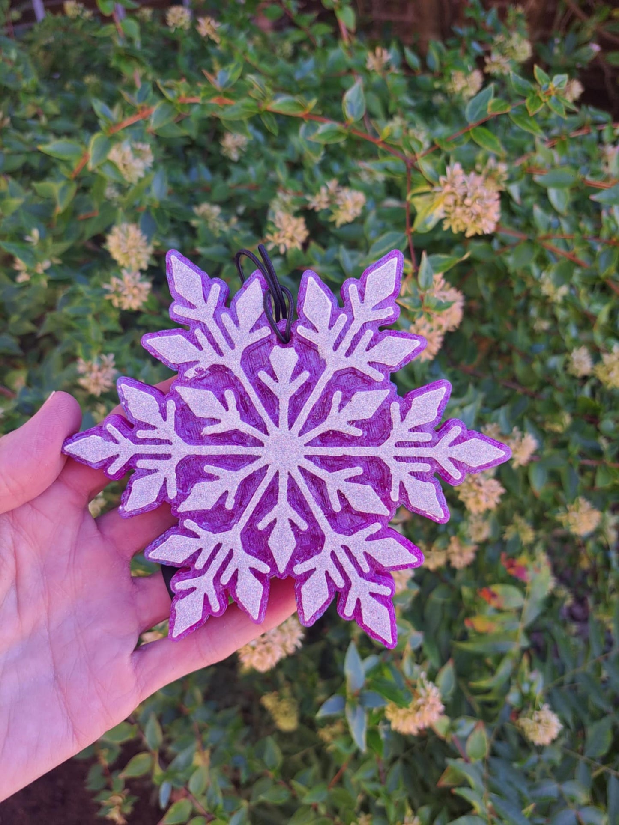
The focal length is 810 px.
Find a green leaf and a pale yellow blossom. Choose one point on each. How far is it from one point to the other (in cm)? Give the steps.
Green leaf: pixel (353, 670), depth ≈ 32.5 cm
Pale yellow blossom: pixel (468, 202), depth ≈ 32.0 cm
Gap in the image plane ≈ 19.1 cm
Depth gap = 32.5 - 32.0 = 0.5 cm
Distance = √(gap in the image plane² + depth gap²) = √(19.1² + 0.5²) = 19.1 cm
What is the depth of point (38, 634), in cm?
32.1
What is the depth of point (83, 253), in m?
0.409
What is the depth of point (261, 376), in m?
0.308
